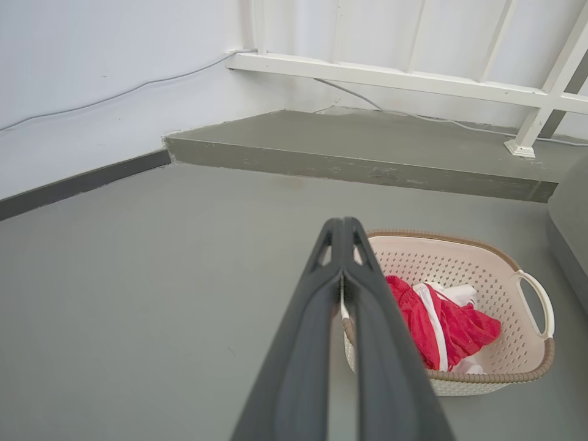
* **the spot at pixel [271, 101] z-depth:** 87.1cm
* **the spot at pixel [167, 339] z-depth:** 49.1cm
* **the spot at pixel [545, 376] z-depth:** 42.2cm
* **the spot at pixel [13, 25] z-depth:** 49.4cm
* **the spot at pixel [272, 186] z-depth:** 75.1cm
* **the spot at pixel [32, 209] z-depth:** 68.9cm
